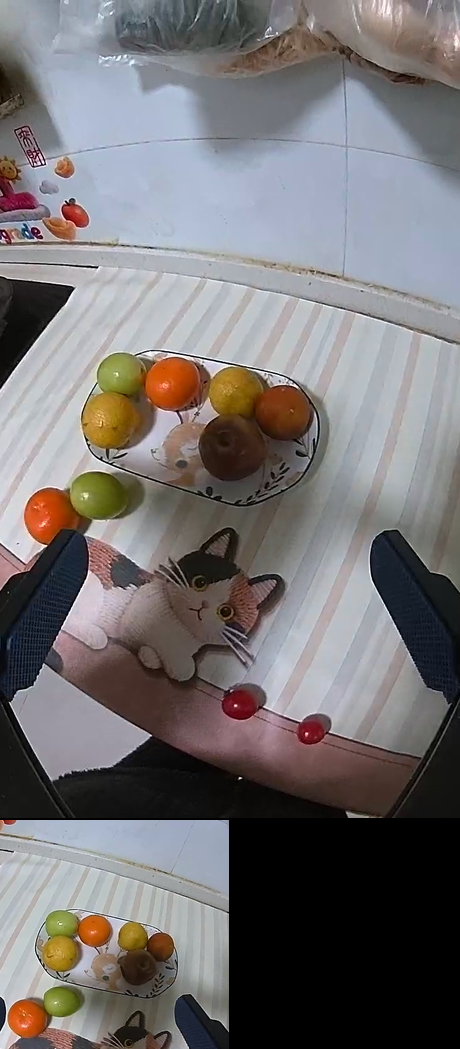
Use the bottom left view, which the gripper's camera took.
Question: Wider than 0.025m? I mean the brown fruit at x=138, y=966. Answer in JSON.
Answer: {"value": true}

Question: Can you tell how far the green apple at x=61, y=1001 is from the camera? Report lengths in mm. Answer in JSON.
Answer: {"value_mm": 343}

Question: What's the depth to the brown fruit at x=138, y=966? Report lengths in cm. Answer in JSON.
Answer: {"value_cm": 37.4}

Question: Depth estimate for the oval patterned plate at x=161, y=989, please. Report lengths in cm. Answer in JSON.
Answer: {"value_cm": 39.0}

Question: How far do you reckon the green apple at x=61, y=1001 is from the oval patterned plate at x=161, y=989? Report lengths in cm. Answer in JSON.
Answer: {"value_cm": 18.1}

